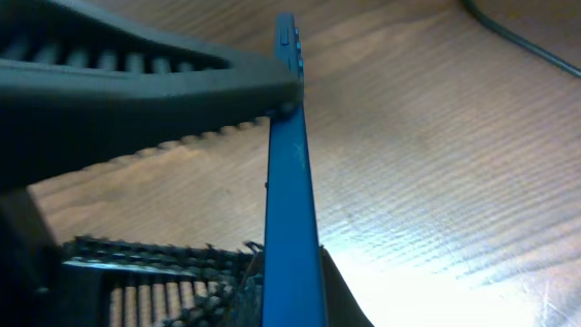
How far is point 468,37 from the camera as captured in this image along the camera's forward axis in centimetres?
22.1

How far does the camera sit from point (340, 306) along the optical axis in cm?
6.8

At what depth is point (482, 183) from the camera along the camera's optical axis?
0.218m

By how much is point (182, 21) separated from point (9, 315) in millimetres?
223

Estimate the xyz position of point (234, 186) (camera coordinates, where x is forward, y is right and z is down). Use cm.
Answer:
(24.8, -4.2, 1.7)

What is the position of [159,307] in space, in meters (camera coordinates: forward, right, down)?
(0.123, -0.049, 0.053)

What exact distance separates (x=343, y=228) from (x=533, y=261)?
0.395ft

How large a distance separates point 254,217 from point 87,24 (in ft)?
0.620

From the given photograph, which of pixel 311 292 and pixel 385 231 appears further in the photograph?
pixel 385 231

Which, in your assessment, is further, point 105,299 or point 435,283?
point 435,283

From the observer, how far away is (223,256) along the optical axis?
13.4 cm

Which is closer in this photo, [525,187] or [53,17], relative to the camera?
[53,17]

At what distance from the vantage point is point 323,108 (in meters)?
0.237

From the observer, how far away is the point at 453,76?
223mm

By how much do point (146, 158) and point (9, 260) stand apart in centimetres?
17.3

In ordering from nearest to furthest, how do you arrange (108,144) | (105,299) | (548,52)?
(108,144)
(105,299)
(548,52)

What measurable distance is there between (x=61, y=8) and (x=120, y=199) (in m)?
0.223

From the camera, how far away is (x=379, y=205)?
0.753ft

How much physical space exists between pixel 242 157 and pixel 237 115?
0.592 feet

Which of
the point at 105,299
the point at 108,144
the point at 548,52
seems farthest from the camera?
the point at 548,52

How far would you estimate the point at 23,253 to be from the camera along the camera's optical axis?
9.6 centimetres

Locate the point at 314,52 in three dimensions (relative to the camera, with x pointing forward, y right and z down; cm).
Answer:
(23.9, 1.7, -7.9)

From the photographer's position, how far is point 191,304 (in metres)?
0.121
